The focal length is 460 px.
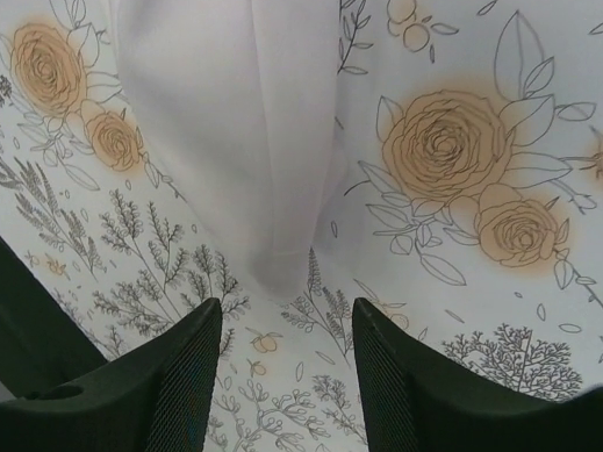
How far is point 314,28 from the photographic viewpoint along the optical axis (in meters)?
0.137

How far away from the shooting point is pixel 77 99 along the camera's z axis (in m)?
0.201

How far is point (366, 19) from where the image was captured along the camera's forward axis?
0.500ft

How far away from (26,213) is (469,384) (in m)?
0.246

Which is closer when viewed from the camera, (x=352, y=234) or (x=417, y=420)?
(x=417, y=420)

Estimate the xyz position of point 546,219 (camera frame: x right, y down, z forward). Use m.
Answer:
(0.085, -0.002, 0.161)

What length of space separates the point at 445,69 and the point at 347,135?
3.9 cm

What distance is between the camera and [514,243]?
0.168 metres

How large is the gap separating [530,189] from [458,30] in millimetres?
58

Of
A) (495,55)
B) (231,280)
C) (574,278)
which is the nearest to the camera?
(495,55)

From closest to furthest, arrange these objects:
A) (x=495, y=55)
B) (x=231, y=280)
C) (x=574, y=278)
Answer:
(x=495, y=55) → (x=574, y=278) → (x=231, y=280)

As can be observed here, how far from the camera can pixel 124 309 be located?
0.824 feet

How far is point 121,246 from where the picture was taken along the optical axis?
0.232 metres

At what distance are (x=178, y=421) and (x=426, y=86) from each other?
0.127 m

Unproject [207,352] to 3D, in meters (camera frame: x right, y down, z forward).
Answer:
(-0.025, 0.034, 0.119)

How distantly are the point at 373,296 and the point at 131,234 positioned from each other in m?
0.122

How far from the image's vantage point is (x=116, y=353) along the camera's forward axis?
0.893ft

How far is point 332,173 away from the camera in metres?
0.179

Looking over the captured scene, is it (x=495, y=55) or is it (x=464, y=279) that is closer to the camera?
(x=495, y=55)

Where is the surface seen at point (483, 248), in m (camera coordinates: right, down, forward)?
(0.068, 0.008, 0.172)

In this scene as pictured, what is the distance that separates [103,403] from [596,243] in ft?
0.534

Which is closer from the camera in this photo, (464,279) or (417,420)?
(417,420)

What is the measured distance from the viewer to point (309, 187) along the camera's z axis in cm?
15.6
